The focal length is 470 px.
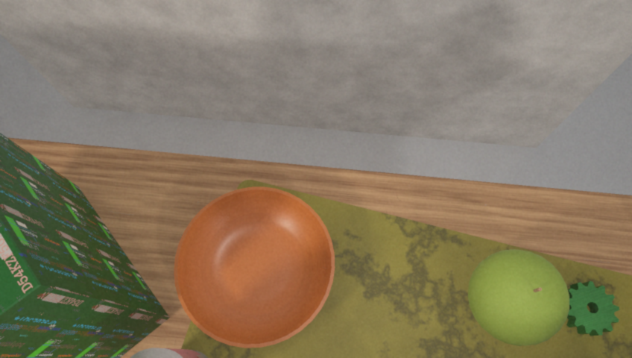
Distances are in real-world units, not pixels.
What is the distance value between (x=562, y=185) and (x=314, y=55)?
26.52 inches

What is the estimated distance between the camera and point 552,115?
1002 mm

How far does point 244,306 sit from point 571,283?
308mm

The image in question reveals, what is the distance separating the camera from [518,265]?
0.381 meters

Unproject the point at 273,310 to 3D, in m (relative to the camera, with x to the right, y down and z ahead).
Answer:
(-0.039, 0.121, 0.433)

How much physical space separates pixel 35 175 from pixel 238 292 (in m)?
0.198

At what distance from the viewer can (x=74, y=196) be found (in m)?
0.441

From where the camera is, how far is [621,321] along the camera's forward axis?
0.430 metres

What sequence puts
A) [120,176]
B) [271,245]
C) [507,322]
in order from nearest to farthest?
[507,322]
[271,245]
[120,176]

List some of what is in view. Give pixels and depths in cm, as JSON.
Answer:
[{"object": "bowl", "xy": [254, 267], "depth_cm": 44.9}]

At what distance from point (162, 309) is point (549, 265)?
1.121 ft

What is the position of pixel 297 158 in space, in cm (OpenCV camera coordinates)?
(-4.5, -5.0, 114.9)

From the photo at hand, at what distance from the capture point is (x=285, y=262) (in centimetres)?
45.0

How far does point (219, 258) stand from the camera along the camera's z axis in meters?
0.453

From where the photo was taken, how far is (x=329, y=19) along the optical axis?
79.1 cm

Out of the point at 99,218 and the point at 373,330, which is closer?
the point at 373,330

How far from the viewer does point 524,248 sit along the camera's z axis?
17.92 inches

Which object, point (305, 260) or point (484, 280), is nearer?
point (484, 280)
